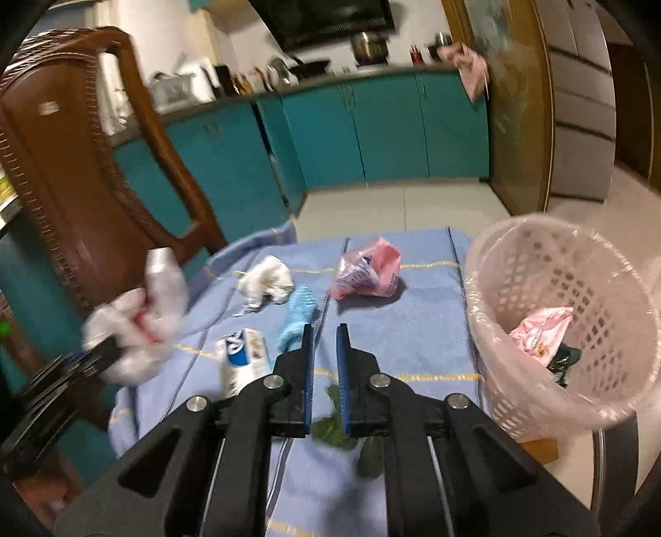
Q1. Quick check: how far is the wadded white tissue @ (x=267, y=283) from the pink wrapper @ (x=541, y=331)?
A1. 39.8 cm

Q2. Distance of the pink lined basket from the lens?
A2. 27.2 cm

Q3. Between the light blue scrap and the wadded white tissue, which is further from where the shot was taken?
A3. The wadded white tissue

Q4. With the gripper opened to 3.4 cm, will the pink plastic packet fit between the fingers? (Y/N)
A4. N

Q5. depth of the small white-and-blue carton
A5. 24.7 cm

Q6. What's the spatial distance between the small white-and-blue carton @ (x=244, y=359) and the blue cloth @ (x=405, y=331)?
A6. 17.3 cm

